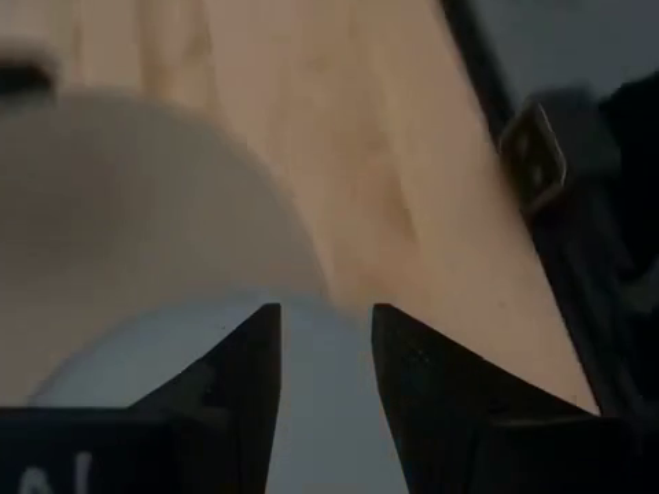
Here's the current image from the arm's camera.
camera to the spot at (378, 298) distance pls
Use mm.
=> Roughly 236 millimetres from the viewpoint.
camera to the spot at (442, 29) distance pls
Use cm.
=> I'd estimate 29 centimetres.
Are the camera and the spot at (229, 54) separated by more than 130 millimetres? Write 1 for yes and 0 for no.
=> 1
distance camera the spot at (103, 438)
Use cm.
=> 3 centimetres.
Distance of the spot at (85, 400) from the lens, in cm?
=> 22 centimetres, roughly.
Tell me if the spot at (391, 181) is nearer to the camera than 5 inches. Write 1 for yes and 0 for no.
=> 0
